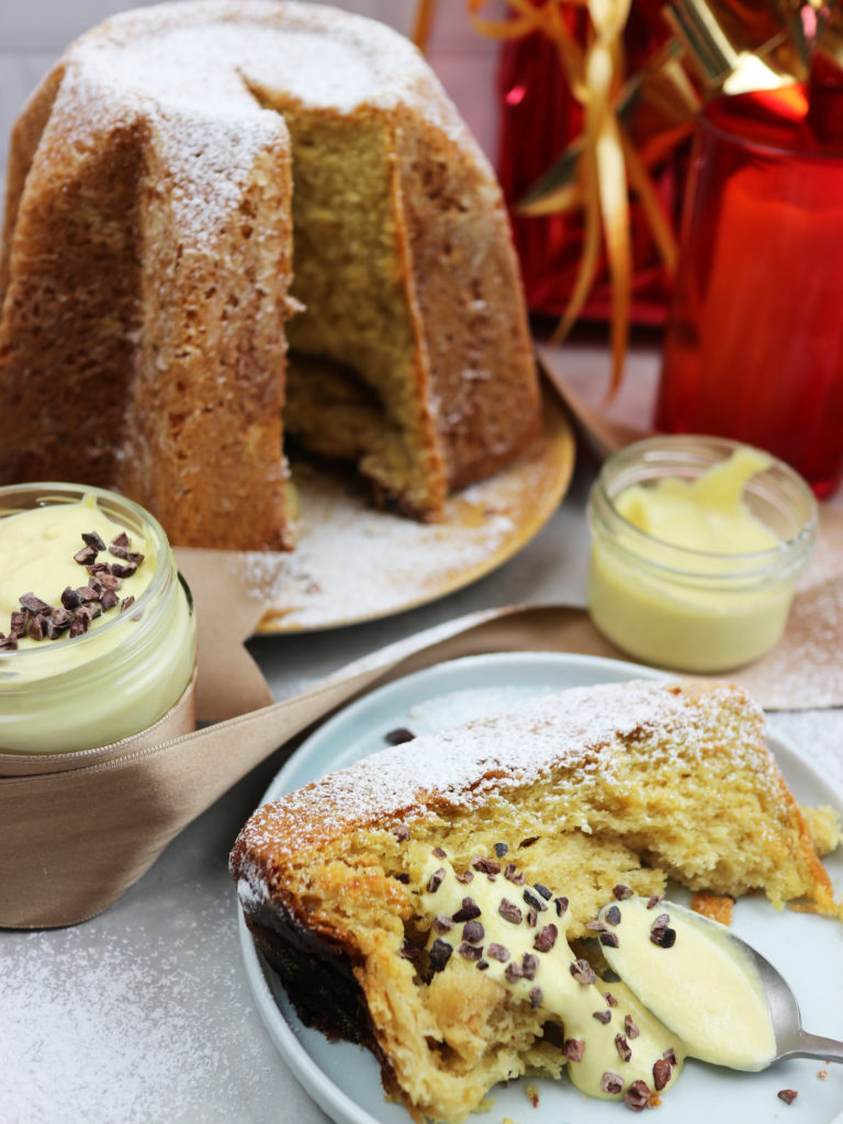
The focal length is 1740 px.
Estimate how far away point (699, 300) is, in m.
0.565
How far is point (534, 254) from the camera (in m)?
0.652
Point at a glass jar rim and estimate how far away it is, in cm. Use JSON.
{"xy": [706, 555], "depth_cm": 48.7}
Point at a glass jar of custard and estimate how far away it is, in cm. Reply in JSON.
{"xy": [696, 551], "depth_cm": 49.1}
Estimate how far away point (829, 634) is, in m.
0.525
